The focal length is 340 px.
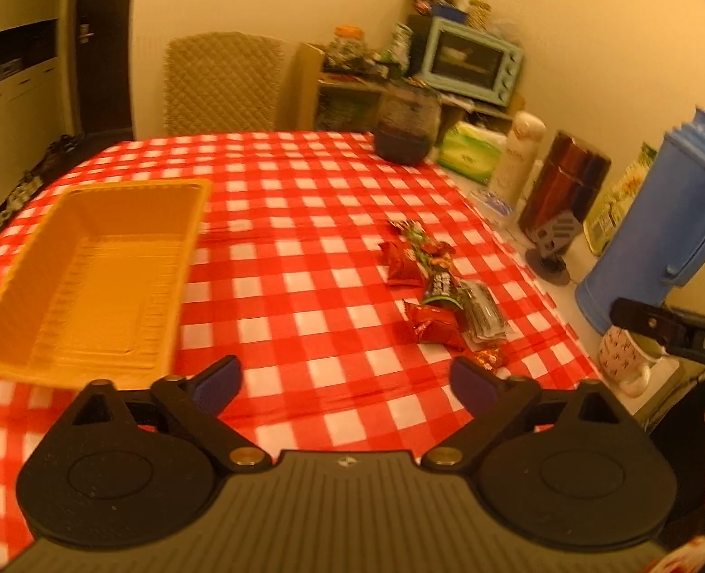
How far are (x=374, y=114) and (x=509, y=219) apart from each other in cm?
114.6

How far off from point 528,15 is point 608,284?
1.35 meters

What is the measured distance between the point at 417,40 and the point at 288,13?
1.753ft

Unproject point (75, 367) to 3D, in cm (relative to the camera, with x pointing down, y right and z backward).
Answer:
(7.8, -25.3, -22.6)

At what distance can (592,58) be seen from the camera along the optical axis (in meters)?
0.76

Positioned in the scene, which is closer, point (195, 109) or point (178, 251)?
point (178, 251)

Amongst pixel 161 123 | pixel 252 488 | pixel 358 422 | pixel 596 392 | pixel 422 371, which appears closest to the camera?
pixel 252 488

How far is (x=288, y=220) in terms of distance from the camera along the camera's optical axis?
1.420ft

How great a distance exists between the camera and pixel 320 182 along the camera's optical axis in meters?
0.52

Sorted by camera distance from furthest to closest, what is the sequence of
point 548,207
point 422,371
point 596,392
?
point 548,207 > point 422,371 > point 596,392

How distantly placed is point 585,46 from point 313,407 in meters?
1.40

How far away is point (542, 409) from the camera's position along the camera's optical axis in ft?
0.27

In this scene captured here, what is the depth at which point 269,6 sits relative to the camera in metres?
0.97

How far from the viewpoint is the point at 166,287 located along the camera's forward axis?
1.034ft

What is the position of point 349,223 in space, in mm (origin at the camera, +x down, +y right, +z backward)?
(-85, -5, -451)

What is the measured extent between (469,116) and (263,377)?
131.3cm

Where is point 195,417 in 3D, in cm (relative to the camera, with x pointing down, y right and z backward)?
(3.3, -3.9, -7.3)

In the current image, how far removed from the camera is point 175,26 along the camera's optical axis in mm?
904

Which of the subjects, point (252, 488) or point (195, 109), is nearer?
point (252, 488)

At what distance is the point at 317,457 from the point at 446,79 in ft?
4.59

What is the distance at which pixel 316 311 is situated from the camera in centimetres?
33.5

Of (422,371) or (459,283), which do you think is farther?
(459,283)

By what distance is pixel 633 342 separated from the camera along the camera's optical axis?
0.28 m
